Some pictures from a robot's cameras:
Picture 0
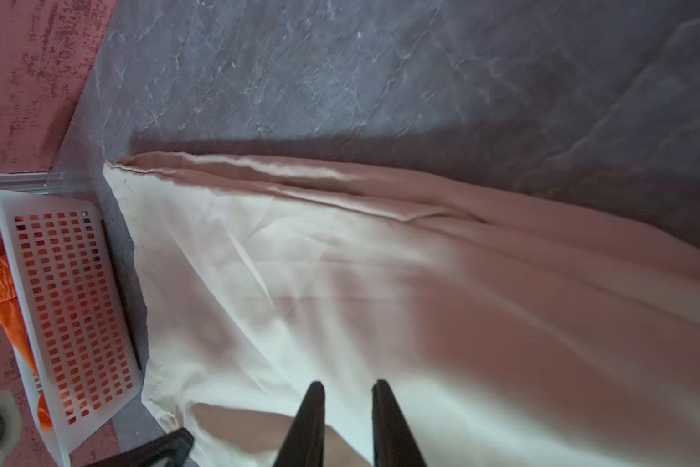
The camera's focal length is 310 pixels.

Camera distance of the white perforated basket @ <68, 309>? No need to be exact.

I'd say 400 mm.

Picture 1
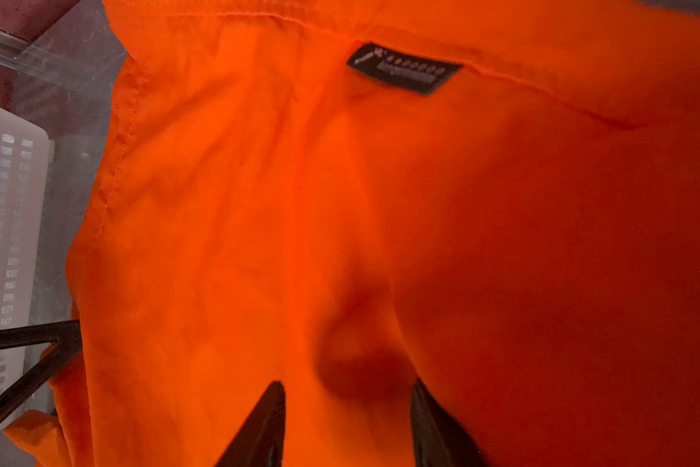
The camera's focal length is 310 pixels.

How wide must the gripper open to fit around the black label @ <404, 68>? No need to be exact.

11 mm or so.

